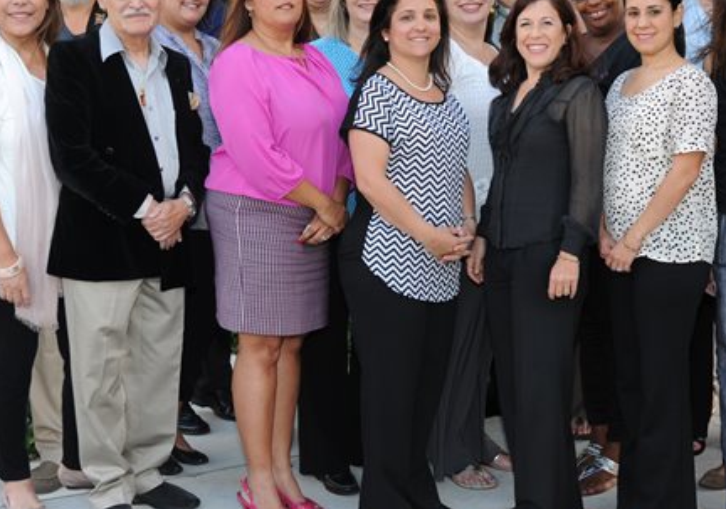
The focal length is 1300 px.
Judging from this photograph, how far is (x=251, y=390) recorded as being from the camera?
15.7ft

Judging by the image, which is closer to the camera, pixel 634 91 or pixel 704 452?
pixel 634 91

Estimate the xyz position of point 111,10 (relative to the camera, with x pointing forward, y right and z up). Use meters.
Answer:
(4.70, -0.90, 0.88)

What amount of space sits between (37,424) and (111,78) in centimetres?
164

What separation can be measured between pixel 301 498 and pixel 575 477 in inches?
41.6

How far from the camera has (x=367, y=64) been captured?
190 inches

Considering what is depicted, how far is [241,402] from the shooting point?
482cm

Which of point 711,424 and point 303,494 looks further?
point 711,424

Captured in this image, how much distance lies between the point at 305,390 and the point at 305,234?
0.84 m

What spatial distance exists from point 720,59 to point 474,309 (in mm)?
1472

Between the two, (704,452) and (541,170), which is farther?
(704,452)

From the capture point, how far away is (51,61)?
456cm

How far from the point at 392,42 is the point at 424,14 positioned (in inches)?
6.3

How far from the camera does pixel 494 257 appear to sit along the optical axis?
4739 millimetres

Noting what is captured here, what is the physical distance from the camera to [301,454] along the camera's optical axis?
5430mm

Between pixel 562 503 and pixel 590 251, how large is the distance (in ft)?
3.06

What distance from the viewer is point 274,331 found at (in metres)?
4.71

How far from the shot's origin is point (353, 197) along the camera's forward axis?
518 cm

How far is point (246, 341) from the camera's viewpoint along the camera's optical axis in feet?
15.6

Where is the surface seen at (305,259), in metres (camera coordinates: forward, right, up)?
(4.78, -0.21, -0.02)

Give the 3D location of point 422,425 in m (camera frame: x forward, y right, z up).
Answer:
(4.92, 0.22, -0.64)
